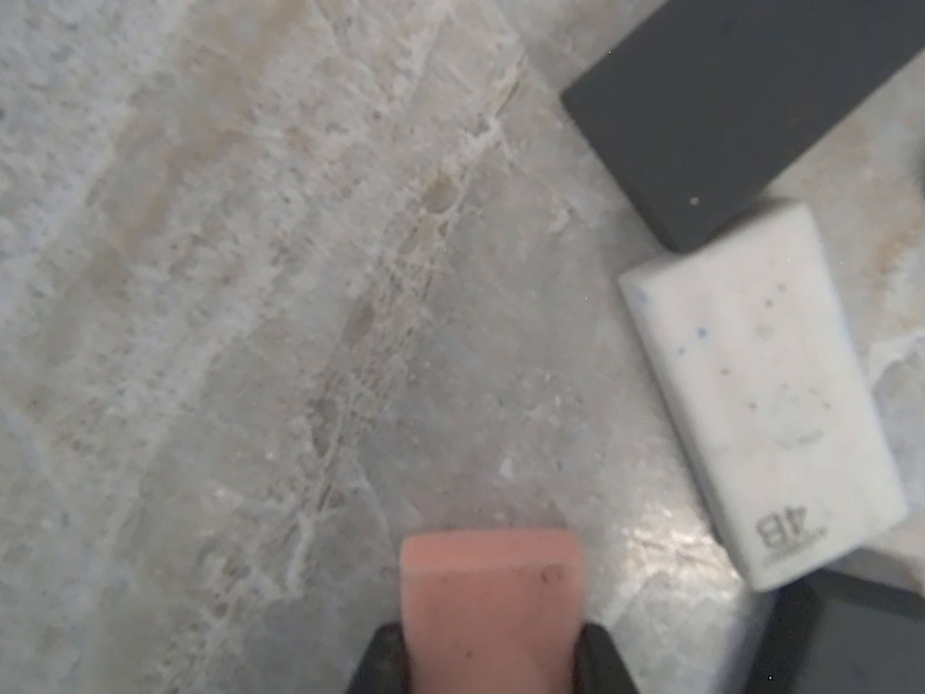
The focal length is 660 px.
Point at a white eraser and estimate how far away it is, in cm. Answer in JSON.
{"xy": [737, 311], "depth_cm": 8.3}
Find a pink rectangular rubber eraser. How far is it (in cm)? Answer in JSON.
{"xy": [490, 583], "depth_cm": 8.6}
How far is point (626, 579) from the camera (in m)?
0.097
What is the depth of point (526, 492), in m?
0.094
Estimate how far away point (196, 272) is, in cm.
8.7
